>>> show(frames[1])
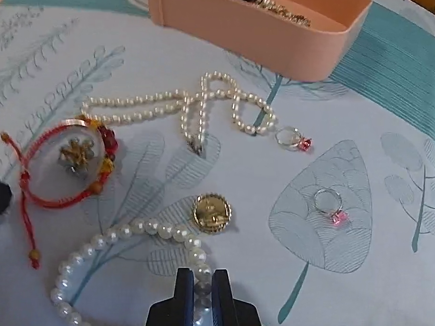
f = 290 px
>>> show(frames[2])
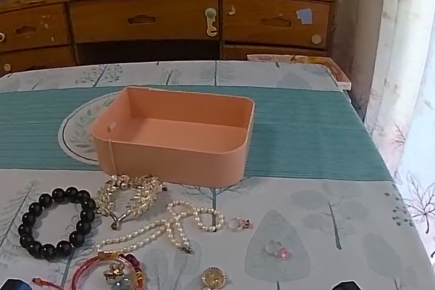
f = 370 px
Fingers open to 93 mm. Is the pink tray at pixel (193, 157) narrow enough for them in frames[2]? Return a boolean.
False
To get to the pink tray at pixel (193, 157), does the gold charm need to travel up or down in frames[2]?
Up
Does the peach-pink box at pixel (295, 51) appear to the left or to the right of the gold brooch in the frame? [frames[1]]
Right
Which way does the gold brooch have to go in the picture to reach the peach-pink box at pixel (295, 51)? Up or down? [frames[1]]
Up
